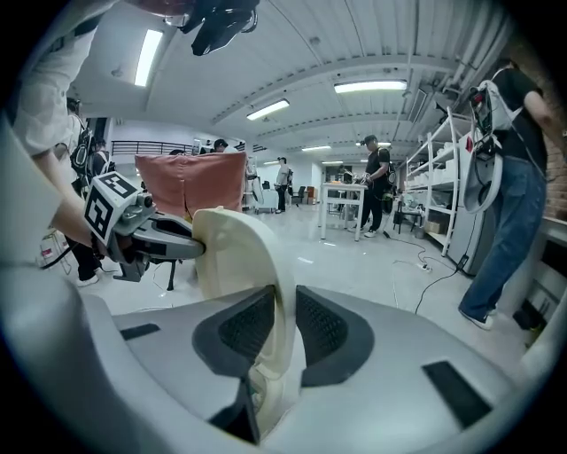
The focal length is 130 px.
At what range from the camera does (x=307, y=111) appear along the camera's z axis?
3006mm

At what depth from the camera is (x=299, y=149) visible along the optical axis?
15.840 feet

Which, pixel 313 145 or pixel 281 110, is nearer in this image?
pixel 281 110

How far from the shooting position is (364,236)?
6.501ft

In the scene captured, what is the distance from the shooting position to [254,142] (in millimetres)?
4607

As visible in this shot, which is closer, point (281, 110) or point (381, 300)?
point (381, 300)

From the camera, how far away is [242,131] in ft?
13.447

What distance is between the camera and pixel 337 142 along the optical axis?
4.527m

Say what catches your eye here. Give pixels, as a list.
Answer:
- lid (247, 258)

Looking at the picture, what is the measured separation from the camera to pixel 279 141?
4.867 m

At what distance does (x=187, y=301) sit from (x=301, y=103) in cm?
408.5

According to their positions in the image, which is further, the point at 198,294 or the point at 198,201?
the point at 198,294

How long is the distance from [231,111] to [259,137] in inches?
73.97

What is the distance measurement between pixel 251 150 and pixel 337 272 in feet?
17.007

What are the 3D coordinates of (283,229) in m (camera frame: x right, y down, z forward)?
(-0.068, 0.141, 2.327)

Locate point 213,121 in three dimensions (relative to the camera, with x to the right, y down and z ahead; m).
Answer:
(-2.268, -3.037, 3.179)

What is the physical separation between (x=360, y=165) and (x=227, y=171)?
5442 mm

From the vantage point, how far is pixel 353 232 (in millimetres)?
2195
